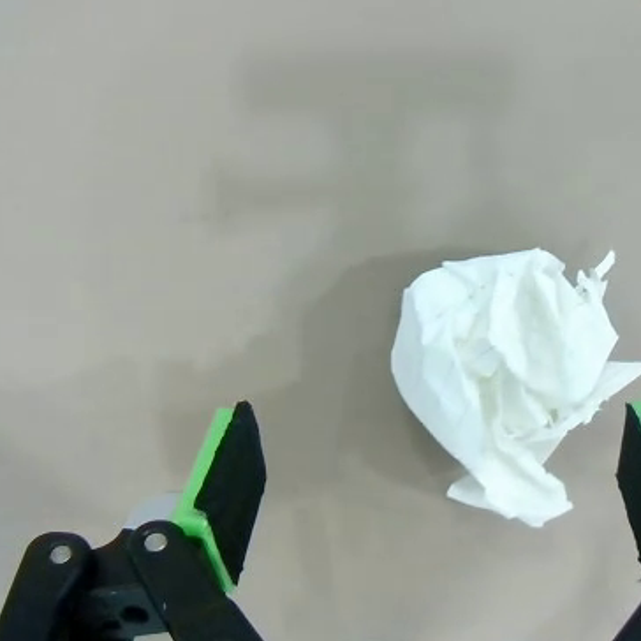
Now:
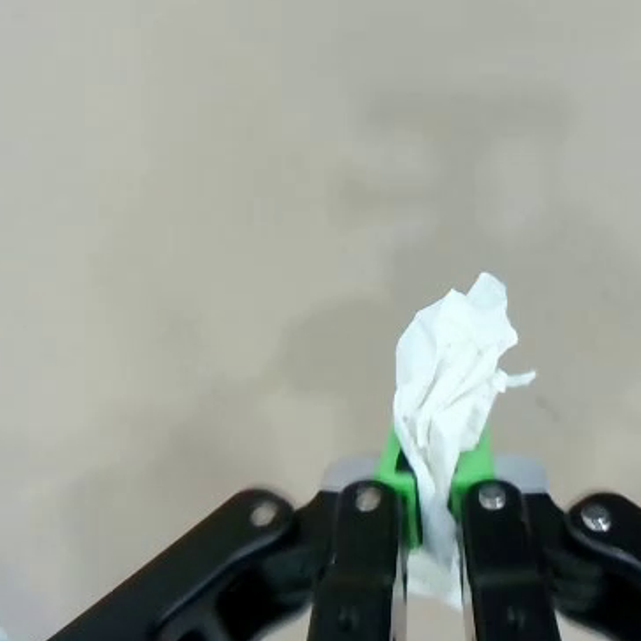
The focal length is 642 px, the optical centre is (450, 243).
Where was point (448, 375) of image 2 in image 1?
moved
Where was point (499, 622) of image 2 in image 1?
on the gripper
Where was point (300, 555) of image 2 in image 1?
on the gripper
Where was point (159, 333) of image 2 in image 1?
[358, 612]
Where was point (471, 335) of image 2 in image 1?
moved
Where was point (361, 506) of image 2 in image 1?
on the gripper
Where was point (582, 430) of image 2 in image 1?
out of view
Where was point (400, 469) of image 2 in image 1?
on the gripper
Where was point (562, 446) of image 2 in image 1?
out of view
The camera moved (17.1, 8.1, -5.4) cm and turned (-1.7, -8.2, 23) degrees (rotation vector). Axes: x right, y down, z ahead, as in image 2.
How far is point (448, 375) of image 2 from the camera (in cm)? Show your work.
In image 1: it moved, so can't triangulate
Estimated depth ≈ 12.4 cm
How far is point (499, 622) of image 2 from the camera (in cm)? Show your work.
In image 1: it moves with the camera, so can't triangulate
Estimated depth ≈ 7.2 cm
